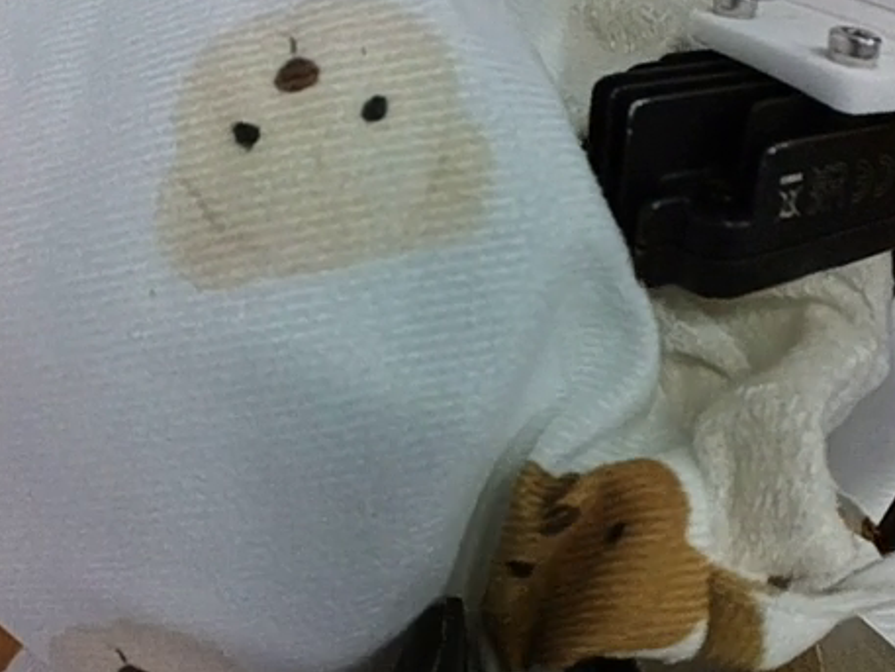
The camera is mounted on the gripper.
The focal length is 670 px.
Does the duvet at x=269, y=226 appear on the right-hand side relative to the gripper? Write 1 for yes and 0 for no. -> 0
